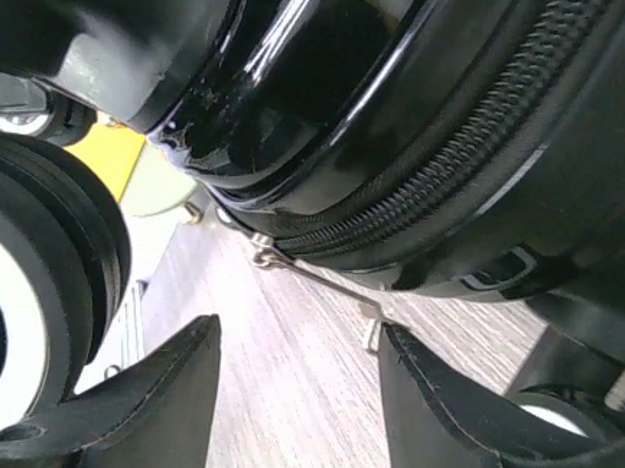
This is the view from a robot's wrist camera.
### I want to know how far the surface at (579,55) is from the camera. Report lengths in m. Answer in JSON.
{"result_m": 0.099}

### How distant is the surface at (579,55) from the surface at (507,321) in m? Answer in JSON.
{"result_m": 0.155}

### Is the surface at (228,259) out past 0.3 metres from the camera? Answer in JSON.
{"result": true}

